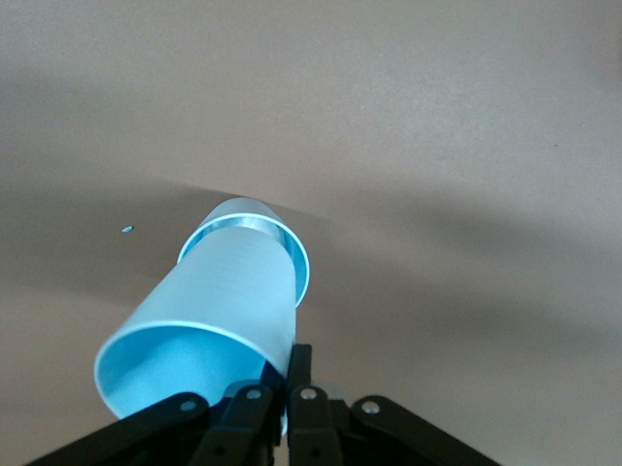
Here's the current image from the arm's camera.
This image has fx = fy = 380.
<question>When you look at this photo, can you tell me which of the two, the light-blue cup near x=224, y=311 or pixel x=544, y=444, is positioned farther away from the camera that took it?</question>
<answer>Between the light-blue cup near x=224, y=311 and pixel x=544, y=444, the more distant from the lens is pixel x=544, y=444.</answer>
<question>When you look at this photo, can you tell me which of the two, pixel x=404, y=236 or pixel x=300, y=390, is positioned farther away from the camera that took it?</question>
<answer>Between pixel x=404, y=236 and pixel x=300, y=390, the more distant from the lens is pixel x=404, y=236.</answer>
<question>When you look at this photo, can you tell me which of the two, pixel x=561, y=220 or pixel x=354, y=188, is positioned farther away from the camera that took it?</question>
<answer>Between pixel x=561, y=220 and pixel x=354, y=188, the more distant from the lens is pixel x=561, y=220.</answer>
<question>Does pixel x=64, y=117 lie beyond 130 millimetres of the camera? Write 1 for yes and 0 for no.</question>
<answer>1</answer>
